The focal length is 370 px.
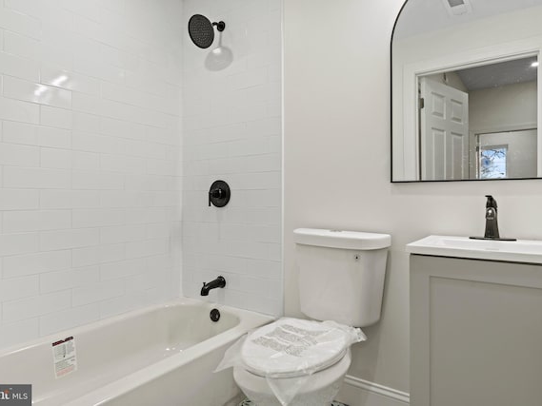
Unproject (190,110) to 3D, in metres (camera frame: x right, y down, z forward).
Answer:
(-0.54, -0.62, 2.51)

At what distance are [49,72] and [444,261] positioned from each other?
1982mm

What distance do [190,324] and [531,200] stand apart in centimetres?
195

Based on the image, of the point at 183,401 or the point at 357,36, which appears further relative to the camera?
the point at 357,36

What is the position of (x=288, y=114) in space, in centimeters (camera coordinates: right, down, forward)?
(10, -50, 211)

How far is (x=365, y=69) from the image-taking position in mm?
1844

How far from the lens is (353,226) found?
1.88 meters

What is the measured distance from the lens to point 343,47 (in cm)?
192

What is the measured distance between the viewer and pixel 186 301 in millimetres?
2439

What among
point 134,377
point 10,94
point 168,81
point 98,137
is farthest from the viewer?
point 168,81

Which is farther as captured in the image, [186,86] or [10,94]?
[186,86]

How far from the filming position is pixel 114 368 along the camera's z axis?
2011 millimetres

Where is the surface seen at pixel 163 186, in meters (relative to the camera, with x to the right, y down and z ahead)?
(-0.70, -0.11, 2.43)

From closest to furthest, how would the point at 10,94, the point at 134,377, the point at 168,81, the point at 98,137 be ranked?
1. the point at 134,377
2. the point at 10,94
3. the point at 98,137
4. the point at 168,81

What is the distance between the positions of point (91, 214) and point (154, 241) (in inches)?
17.9

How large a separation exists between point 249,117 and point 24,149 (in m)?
1.17

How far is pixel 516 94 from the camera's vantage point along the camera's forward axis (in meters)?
1.47

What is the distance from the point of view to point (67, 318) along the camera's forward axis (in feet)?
6.30

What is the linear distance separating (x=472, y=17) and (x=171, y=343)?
2.34 m

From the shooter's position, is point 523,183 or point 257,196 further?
point 257,196

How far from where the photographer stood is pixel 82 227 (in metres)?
1.99

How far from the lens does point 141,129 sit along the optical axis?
2296 millimetres

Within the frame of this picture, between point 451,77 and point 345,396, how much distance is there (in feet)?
5.34
